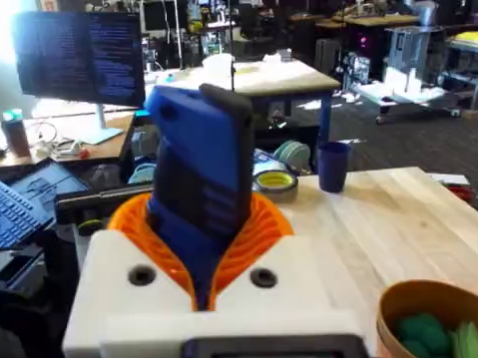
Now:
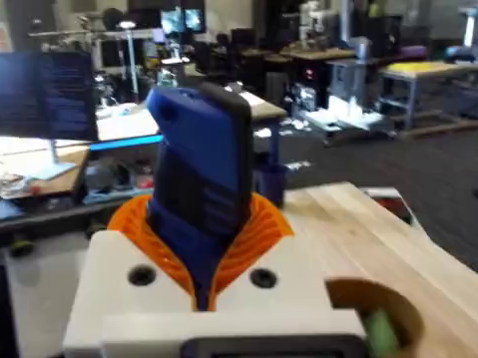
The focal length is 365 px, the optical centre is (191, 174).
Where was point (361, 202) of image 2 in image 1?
[432, 191]
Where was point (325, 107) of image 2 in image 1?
[381, 79]
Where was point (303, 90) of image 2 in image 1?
[357, 59]
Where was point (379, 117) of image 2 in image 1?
[441, 92]
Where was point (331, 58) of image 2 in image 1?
[390, 24]
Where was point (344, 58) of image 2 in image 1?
[405, 25]
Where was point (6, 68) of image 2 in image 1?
[54, 29]
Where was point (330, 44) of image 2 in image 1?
[390, 8]
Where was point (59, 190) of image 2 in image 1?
[107, 156]
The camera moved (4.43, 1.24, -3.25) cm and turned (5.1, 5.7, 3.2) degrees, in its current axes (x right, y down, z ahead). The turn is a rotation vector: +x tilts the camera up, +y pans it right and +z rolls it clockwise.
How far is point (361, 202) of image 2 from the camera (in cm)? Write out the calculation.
In image 1: (432, 191)
Lens distortion: small
Without the rotation = (432, 191) rotated by (-5.1, -5.7, -3.2) degrees = (386, 210)
Shift in x = 386 - 361 = 25 px
Pixels from centre = 386 - 191 = 195 px
Depth = (focal length × move right - pixels from centre × move ahead) / shift = (365 × 4.43 - 195 × (-3.25)) / 25 = (1616.95 - (-633.75)) / 25 = 2250.7 / 25 = 90.0 cm
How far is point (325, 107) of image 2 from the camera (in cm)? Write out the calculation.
In image 1: (381, 79)
Lens distortion: small
Without the rotation = (381, 79) rotated by (-5.1, -5.7, -3.2) degrees = (330, 108)
Shift in x = 330 - 325 = 5 px, too small to triangulate
Depth ≈ 484.7 cm
